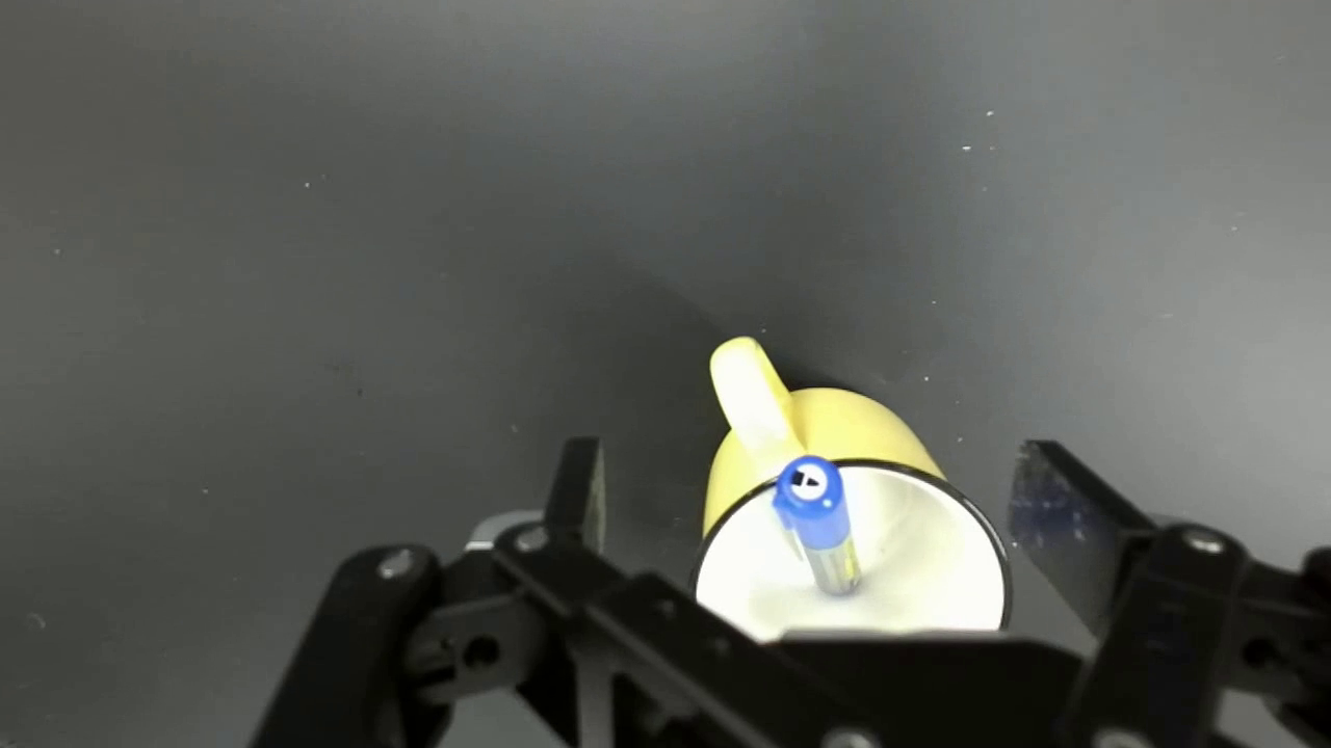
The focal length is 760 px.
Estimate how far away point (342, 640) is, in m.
0.092
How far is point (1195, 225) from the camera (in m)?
0.271
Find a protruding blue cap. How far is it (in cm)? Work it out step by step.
Location: (811, 491)
Endpoints: (776, 509), (843, 497)
Apparent span = sqrt((843 - 776)^2 + (509 - 497)^2) = 68 px
Real span ≈ 1.7 cm
Distance from the camera = focal length * real span / apparent span = 760 * 1.7 / 68 = 19.0 cm
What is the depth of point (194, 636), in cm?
35.9
